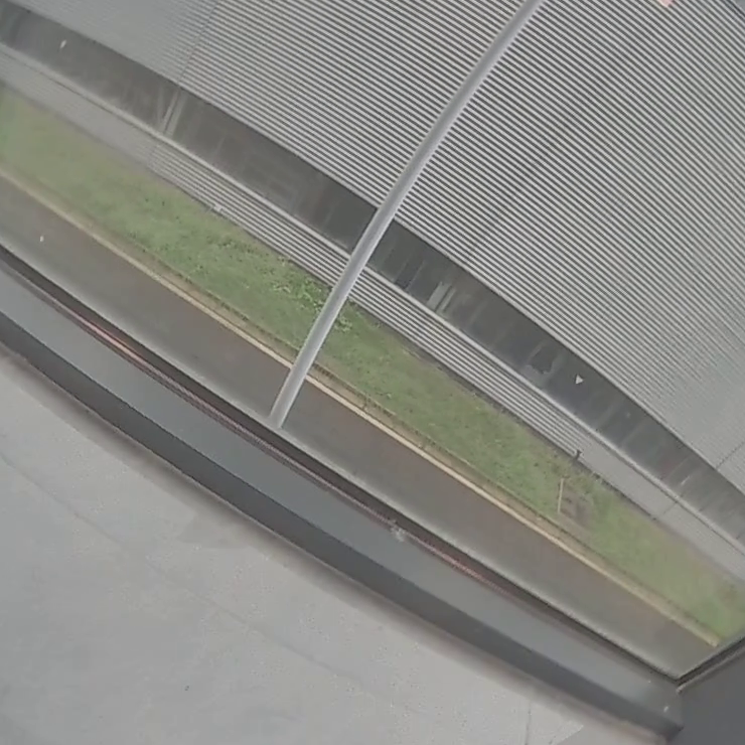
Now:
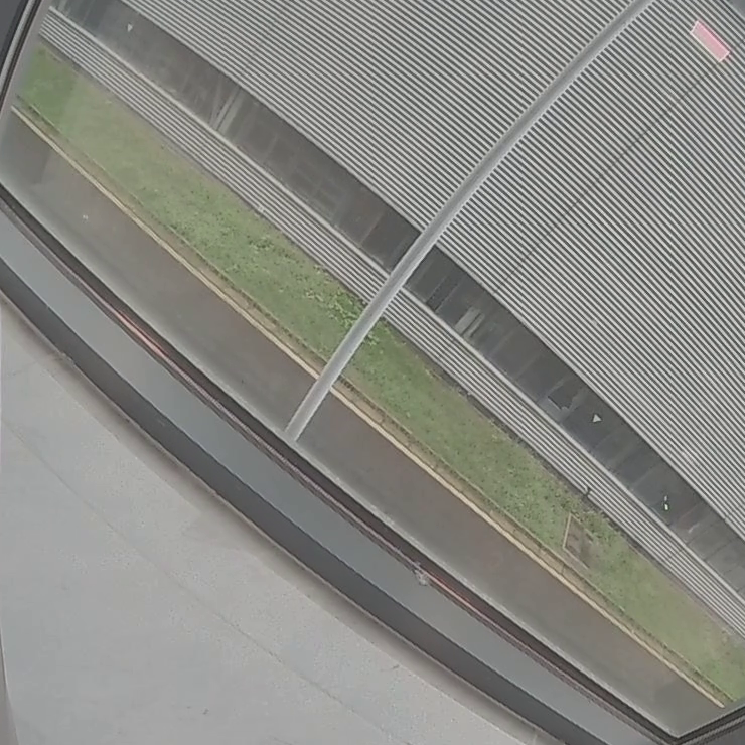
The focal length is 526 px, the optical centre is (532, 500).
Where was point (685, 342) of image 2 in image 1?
[654, 290]
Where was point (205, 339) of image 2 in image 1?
[181, 334]
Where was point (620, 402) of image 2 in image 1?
[595, 356]
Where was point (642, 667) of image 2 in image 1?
[644, 623]
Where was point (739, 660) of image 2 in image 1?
[740, 609]
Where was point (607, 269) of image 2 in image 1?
[568, 223]
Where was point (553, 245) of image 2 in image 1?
[512, 204]
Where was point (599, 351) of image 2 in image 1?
[569, 307]
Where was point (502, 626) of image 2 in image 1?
[500, 592]
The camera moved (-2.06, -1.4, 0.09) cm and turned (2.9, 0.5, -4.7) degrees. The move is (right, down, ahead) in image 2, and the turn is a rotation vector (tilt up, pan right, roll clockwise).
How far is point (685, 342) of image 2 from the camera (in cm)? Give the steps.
In image 1: (654, 290)
Lens distortion: too large to triangulate
Depth by eye: about 49.6 cm
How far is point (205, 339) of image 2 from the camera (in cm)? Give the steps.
In image 1: (181, 334)
Lens distortion: too large to triangulate
Depth by eye: about 55.1 cm
